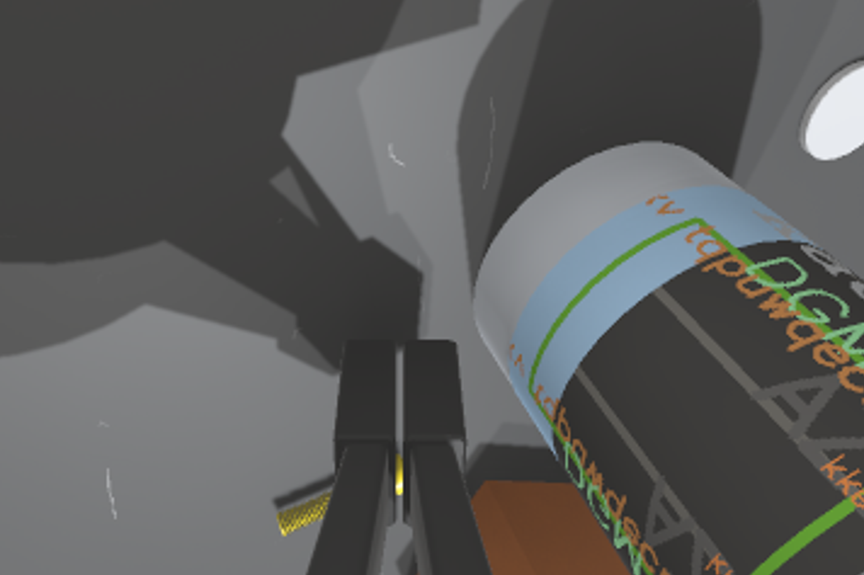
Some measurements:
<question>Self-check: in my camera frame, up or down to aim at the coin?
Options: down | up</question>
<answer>up</answer>
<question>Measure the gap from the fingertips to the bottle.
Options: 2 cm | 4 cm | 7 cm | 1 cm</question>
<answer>7 cm</answer>
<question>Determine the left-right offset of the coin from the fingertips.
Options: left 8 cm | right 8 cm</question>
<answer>right 8 cm</answer>
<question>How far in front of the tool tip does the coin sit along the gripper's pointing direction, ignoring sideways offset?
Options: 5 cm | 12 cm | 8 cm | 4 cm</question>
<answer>4 cm</answer>
